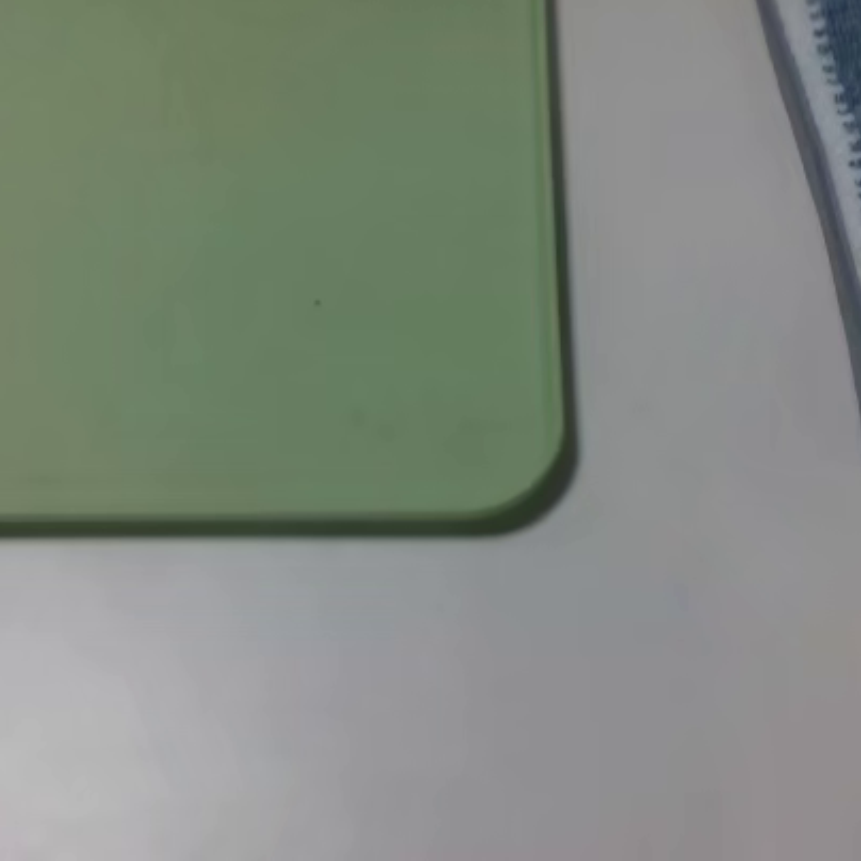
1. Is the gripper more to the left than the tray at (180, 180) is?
Nope
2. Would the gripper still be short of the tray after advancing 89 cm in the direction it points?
Nope
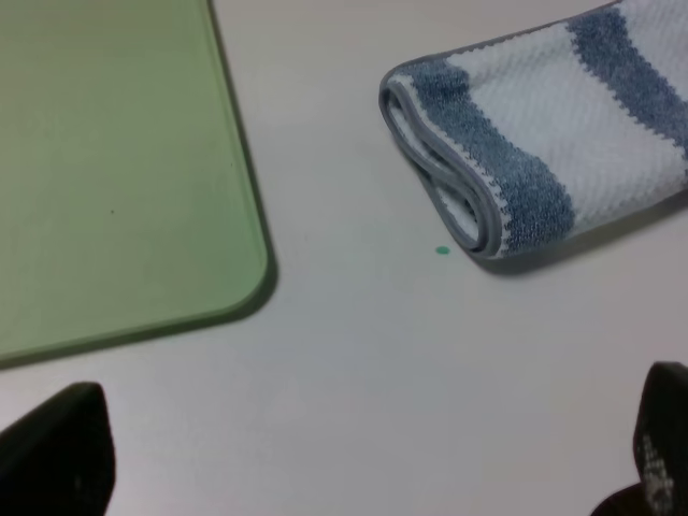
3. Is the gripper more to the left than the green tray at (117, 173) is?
Nope
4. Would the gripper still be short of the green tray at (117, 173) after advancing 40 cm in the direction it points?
Nope
